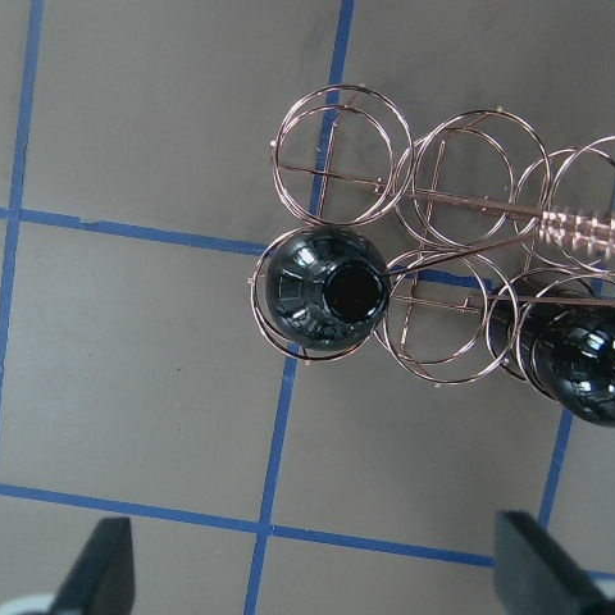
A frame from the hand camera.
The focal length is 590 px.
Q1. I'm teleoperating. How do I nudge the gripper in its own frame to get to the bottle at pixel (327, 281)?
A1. Right 0.012 meters, up 0.062 meters and forward 0.084 meters.

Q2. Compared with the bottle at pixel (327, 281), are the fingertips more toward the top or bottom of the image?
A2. Bottom.

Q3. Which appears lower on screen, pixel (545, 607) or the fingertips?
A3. Pixel (545, 607).

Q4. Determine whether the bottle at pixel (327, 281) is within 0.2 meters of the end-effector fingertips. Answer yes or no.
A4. Yes.

